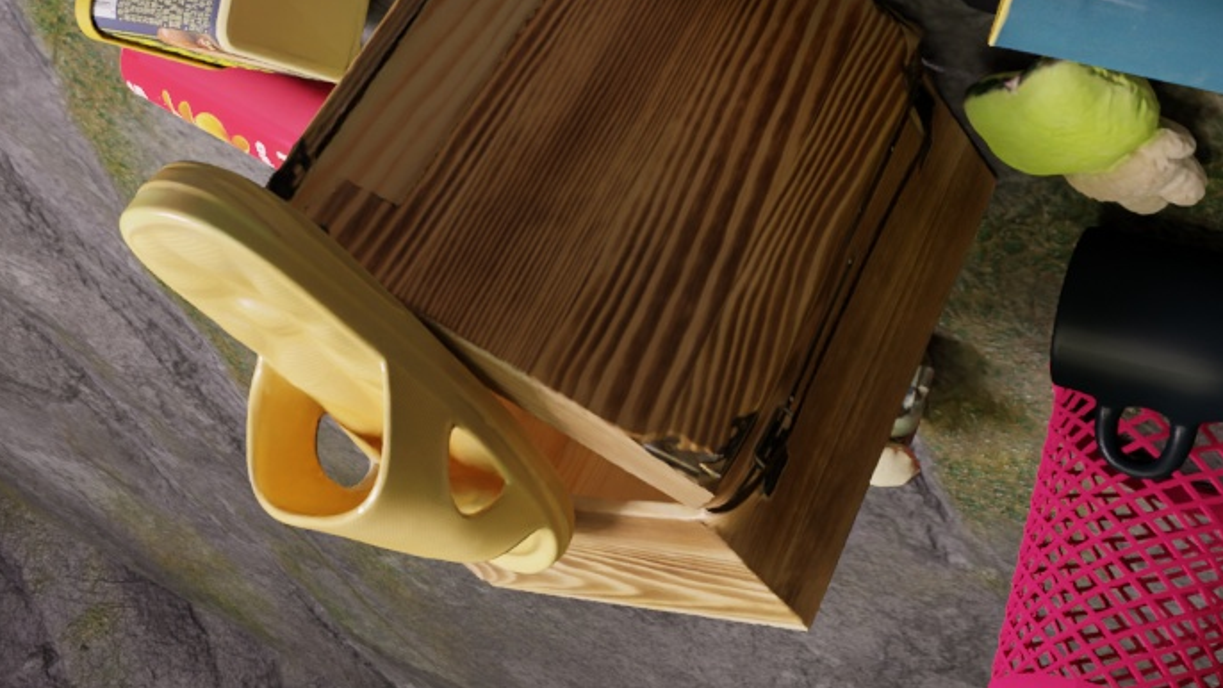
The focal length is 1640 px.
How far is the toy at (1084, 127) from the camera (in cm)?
77.0
